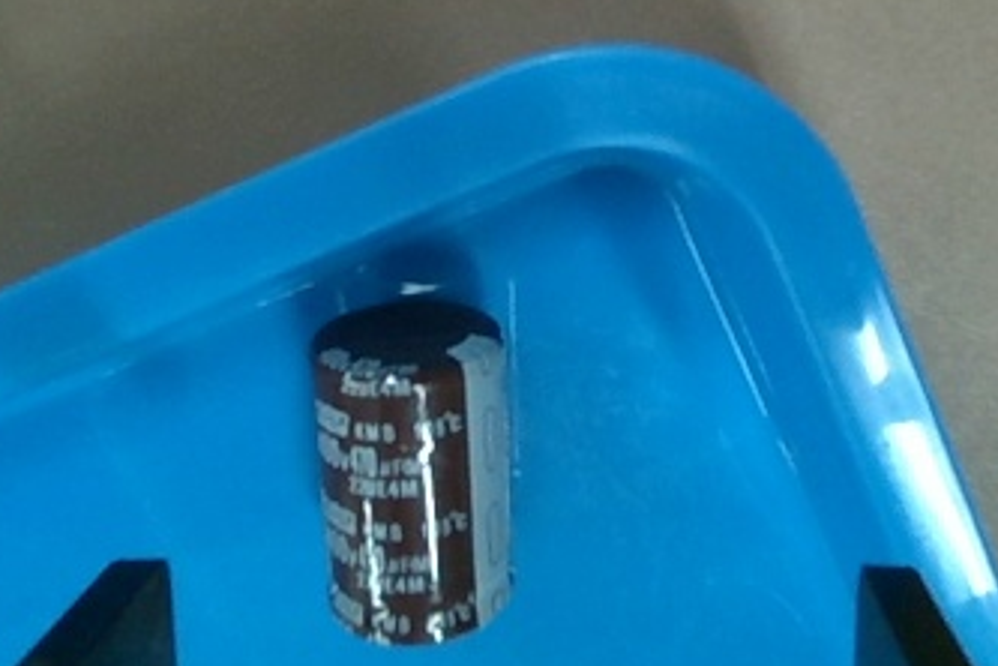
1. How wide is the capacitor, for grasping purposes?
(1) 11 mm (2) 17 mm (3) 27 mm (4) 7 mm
(3)
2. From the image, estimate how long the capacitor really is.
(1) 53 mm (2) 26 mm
(1)
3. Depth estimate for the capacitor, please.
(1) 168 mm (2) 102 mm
(1)
